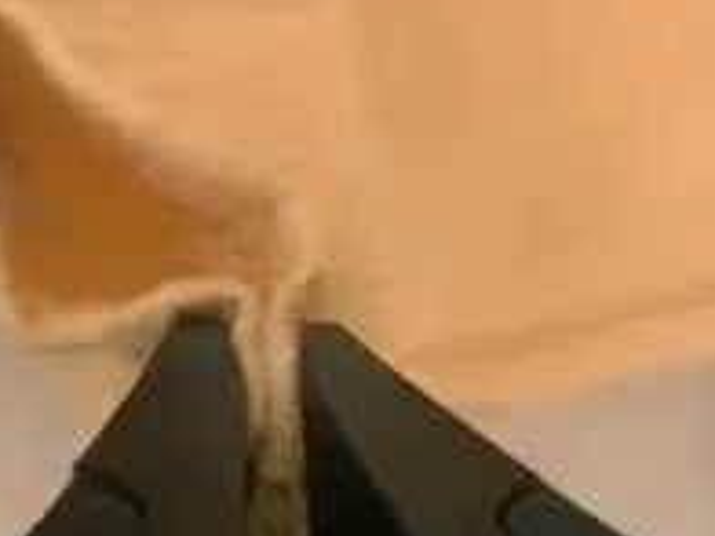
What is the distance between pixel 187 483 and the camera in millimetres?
72

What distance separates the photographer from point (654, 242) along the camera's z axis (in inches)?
8.26

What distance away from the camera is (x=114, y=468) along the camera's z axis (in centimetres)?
7.3

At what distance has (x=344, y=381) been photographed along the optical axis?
91mm

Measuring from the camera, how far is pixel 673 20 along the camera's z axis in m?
0.242

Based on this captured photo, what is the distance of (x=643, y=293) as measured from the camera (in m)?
0.208

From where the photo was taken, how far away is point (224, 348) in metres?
0.096

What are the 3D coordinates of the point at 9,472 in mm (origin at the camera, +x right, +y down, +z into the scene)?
(-93, 54, 309)

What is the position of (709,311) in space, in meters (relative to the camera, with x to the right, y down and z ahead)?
(0.056, 0.007, 0.205)

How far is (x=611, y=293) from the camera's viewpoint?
0.211 m

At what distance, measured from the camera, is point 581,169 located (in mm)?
236
